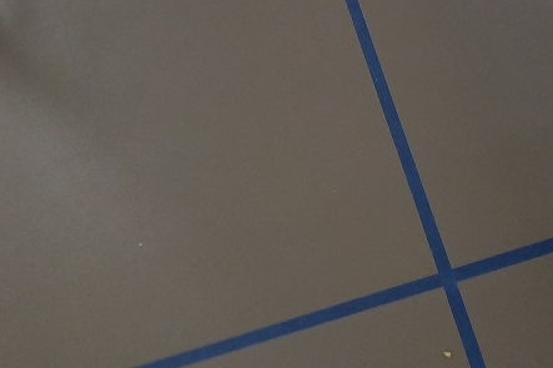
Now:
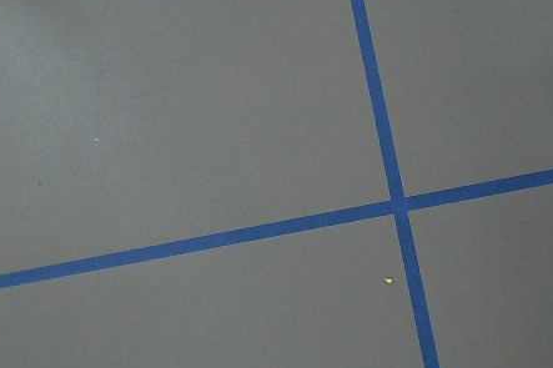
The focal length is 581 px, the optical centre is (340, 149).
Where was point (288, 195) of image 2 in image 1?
[337, 279]
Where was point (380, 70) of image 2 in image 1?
[409, 145]
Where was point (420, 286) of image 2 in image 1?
[479, 357]
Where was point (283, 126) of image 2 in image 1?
[323, 211]
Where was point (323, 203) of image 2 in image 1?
[372, 284]
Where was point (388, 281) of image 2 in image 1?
[447, 355]
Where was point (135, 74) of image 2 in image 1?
[171, 175]
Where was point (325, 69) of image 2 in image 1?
[356, 150]
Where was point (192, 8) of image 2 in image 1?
[219, 104]
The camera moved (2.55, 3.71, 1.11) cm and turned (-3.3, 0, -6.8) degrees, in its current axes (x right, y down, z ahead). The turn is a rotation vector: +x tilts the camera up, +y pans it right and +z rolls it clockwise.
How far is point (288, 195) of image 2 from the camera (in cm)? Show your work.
Same point in image 1: (337, 279)
Lens distortion: small
With the camera's turn undone = (337, 279) rotated by (3.3, 0, 6.8) degrees = (324, 243)
Shift in y = 243 − 195 = 48 px
Pixels from centre = 243 − 149 = 94 px
Depth = (focal length × move down − pixels from centre × move ahead) ÷ shift = (581 × 3.71 − 94 × 1.11) ÷ 48 = (2155.51 − 104.34) ÷ 48 = 2051.17 ÷ 48 = 42.7 cm
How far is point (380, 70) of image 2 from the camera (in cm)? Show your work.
Same point in image 1: (409, 145)
Lens distortion: small
With the camera's turn undone = (409, 145) rotated by (3.3, 0, 6.8) degrees = (411, 120)
Shift in y = 120 − 70 = 50 px
Pixels from centre = 120 − 149 = -29 px
Depth = (focal length × move down − pixels from centre × move ahead) ÷ shift = (581 × 3.71 − (-29) × 1.11) ÷ 50 = (2155.51 − (-32.19)) ÷ 50 = 2187.7 ÷ 50 = 43.8 cm
